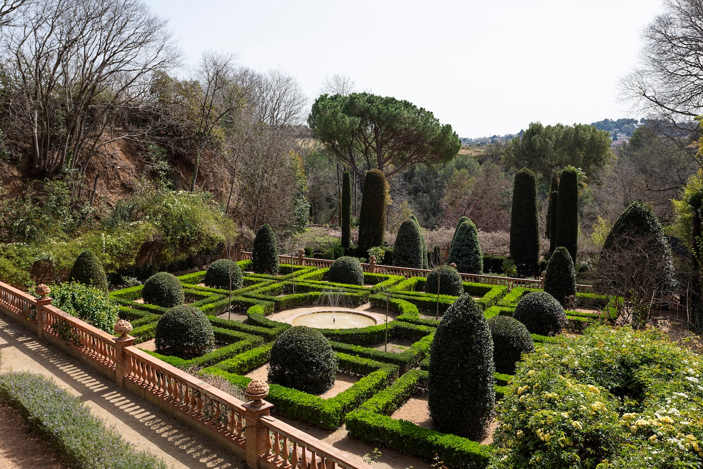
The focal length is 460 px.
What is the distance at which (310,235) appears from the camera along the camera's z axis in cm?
3247

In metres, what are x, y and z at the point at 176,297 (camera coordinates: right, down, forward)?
(-5.88, 2.12, 15.36)

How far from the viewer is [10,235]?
711 inches

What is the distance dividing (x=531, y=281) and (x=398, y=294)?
598 cm

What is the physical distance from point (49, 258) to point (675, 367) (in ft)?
60.2

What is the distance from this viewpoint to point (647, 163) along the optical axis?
104 ft

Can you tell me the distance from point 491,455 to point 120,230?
1801cm

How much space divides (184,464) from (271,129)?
1123 inches

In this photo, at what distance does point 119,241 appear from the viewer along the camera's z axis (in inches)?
719

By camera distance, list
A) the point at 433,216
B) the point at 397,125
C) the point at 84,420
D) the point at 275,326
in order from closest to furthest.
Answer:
the point at 84,420 < the point at 275,326 < the point at 397,125 < the point at 433,216

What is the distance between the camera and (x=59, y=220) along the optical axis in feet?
63.5

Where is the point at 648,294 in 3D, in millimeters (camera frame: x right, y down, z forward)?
(8704, 1761, 13398)

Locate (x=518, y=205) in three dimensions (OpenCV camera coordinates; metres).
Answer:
(8.55, -1.48, 23.36)

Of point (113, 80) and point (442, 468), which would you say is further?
point (113, 80)

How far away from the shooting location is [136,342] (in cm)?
1209

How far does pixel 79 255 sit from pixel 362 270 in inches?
412

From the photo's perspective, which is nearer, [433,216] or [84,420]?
[84,420]

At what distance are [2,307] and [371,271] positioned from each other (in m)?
14.0

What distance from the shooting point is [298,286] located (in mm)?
18031

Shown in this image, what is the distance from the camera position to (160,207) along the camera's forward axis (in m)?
21.0

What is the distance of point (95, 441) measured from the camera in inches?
263

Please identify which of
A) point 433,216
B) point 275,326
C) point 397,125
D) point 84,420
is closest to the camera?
point 84,420

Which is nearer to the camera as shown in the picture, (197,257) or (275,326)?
(275,326)
